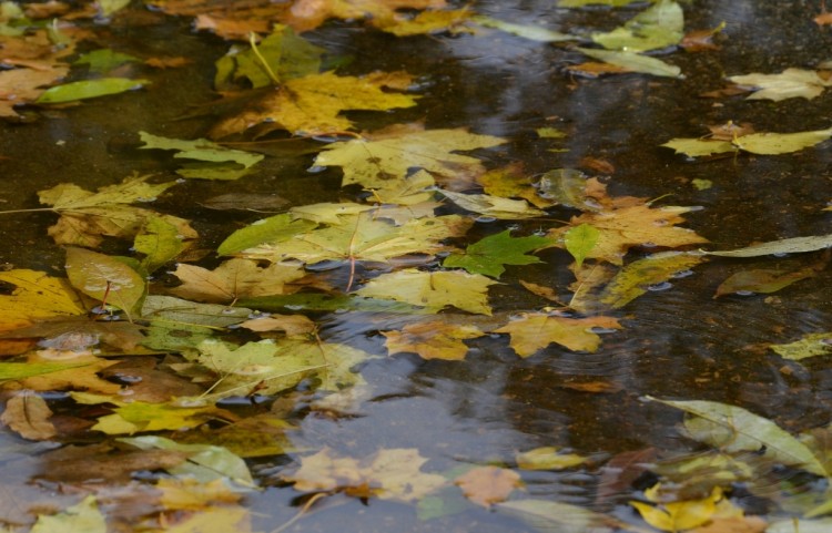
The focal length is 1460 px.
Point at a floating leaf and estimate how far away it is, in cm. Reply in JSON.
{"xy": [406, 155], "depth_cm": 92.7}
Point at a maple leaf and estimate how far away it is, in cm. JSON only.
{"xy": [363, 241], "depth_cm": 82.8}
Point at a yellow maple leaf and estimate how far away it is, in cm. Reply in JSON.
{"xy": [317, 103], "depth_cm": 100.9}
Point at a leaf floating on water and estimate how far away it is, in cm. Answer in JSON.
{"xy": [89, 90], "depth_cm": 104.2}
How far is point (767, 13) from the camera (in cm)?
114.9
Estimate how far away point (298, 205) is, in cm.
87.7
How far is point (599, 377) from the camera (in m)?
0.723
